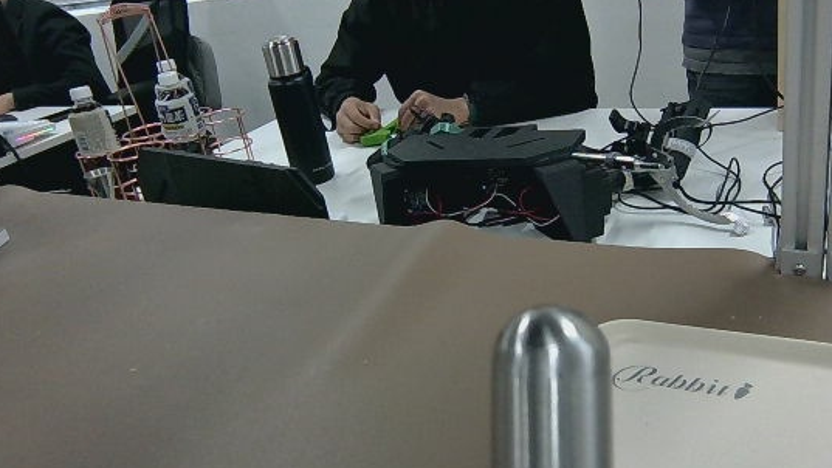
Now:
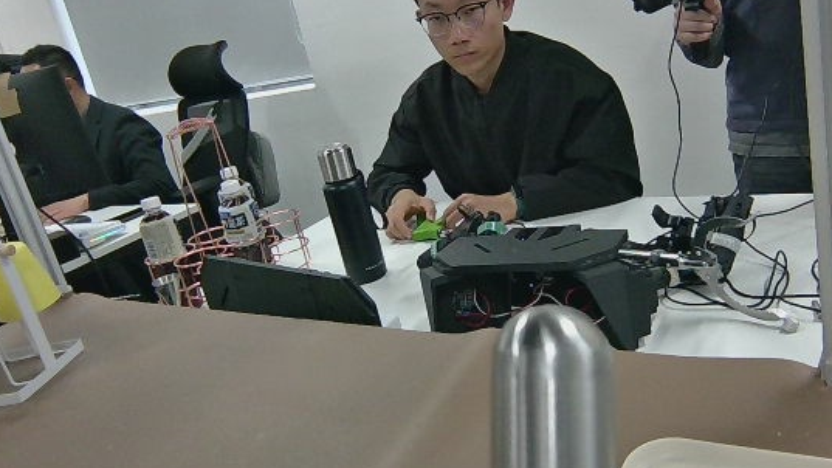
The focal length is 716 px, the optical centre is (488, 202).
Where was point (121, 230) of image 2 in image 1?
[51, 129]
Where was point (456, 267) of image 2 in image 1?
[407, 162]
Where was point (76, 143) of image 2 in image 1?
out of view
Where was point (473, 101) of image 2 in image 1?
[428, 2]
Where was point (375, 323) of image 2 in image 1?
[323, 216]
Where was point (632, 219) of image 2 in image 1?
[588, 125]
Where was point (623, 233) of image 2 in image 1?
[580, 133]
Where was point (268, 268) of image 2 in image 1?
[209, 160]
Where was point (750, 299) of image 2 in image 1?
[702, 204]
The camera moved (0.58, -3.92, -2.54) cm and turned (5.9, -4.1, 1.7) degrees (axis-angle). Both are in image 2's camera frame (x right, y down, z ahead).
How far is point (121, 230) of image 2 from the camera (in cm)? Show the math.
Same point in image 1: (51, 129)
Lens distortion: small
Without the rotation = (51, 129) rotated by (-5.9, 4.1, -1.7) degrees = (119, 216)
Parallax in y = 216 − 230 = -14 px
Pixels from centre = 216 − 202 = 14 px
Depth = (focal length × move down − pixels from centre × move ahead) / parallax = (716 × (-3.92) − 14 × (-2.54)) / (-14) = (-2806.72 − (-35.56)) / (-14) = -2771.16 / (-14) = 197.9 cm
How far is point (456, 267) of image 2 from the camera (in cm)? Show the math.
Same point in image 1: (407, 162)
Lens distortion: small
Without the rotation = (407, 162) rotated by (-5.9, 4.1, -1.7) degrees = (459, 237)
Parallax in y = 237 − 267 = -30 px
Pixels from centre = 237 − 202 = 35 px
Depth = (focal length × move down − pixels from centre × move ahead) / parallax = (716 × (-3.92) − 35 × (-2.54)) / (-30) = (-2806.72 − (-88.9)) / (-30) = -2717.82 / (-30) = 90.6 cm
